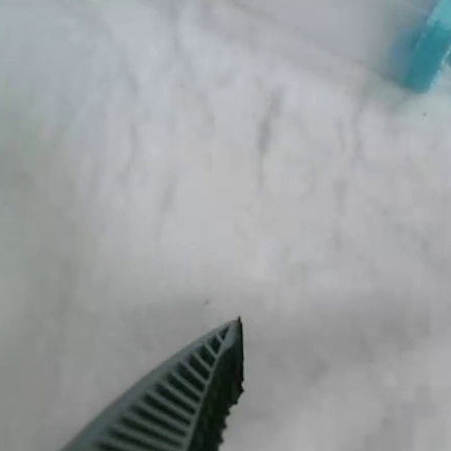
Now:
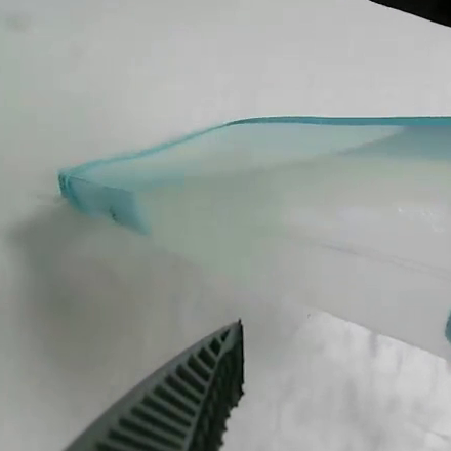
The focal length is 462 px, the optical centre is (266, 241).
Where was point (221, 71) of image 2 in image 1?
out of view
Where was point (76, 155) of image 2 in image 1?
out of view
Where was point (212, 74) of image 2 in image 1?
out of view
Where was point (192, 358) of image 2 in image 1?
on the gripper
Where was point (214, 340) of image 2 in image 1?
on the gripper
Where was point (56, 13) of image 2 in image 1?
out of view
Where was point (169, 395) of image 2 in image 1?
on the gripper
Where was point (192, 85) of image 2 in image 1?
out of view
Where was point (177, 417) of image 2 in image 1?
on the gripper
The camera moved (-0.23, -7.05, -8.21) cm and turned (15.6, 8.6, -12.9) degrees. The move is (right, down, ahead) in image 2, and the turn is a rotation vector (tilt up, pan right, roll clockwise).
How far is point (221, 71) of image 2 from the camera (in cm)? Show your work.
In image 1: out of view, so can't triangulate
Depth ≈ 31.3 cm
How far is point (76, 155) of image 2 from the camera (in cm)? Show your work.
In image 1: out of view, so can't triangulate
Depth ≈ 27.7 cm
